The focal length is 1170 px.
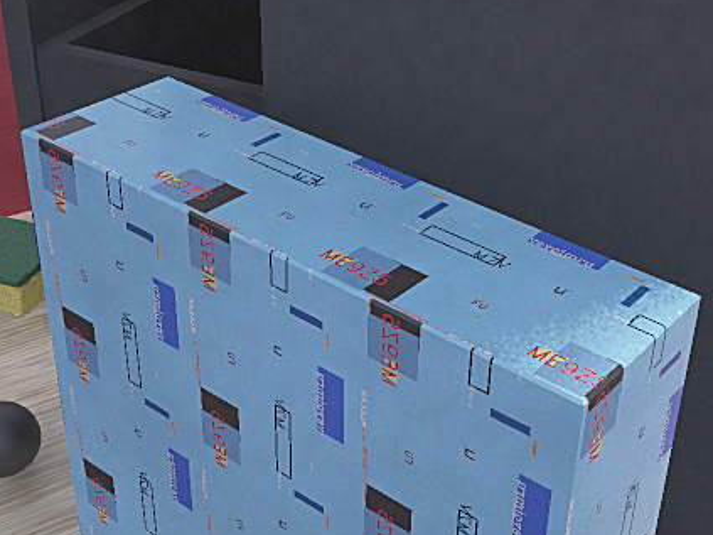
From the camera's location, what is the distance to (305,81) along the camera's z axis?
15.19 inches

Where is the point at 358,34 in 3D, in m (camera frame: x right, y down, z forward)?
(0.001, -0.073, 0.369)

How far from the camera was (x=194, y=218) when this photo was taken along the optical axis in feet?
1.022

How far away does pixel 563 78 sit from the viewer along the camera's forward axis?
1.134ft

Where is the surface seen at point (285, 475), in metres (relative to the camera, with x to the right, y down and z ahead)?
(-0.020, 0.058, 0.333)

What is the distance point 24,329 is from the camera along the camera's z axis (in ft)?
2.486

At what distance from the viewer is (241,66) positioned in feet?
1.968

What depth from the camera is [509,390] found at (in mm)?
259

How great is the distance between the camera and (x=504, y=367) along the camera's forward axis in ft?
0.843

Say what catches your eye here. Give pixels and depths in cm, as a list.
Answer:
- ball (0, 439): 62.2 cm

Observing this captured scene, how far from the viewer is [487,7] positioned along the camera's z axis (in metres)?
0.345
